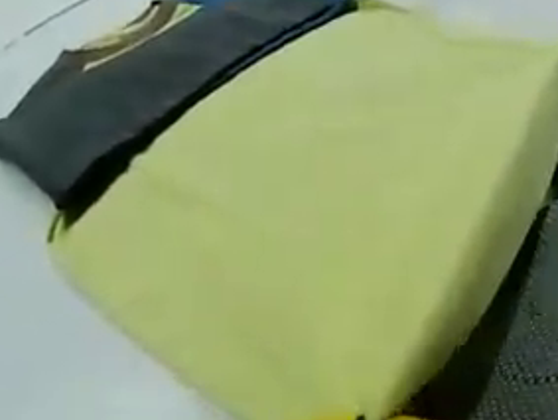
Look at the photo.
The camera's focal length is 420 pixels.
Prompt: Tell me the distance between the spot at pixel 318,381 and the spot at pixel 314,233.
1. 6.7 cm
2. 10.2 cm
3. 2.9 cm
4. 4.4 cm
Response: 1. 6.7 cm

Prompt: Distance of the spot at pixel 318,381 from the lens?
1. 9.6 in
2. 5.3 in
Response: 2. 5.3 in

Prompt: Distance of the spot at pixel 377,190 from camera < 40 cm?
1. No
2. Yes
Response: 2. Yes

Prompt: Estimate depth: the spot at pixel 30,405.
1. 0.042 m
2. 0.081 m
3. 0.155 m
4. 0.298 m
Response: 3. 0.155 m

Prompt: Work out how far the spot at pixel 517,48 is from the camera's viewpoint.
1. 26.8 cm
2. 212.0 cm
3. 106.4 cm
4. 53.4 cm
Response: 1. 26.8 cm

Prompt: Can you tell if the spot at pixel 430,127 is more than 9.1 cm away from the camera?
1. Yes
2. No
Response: 1. Yes

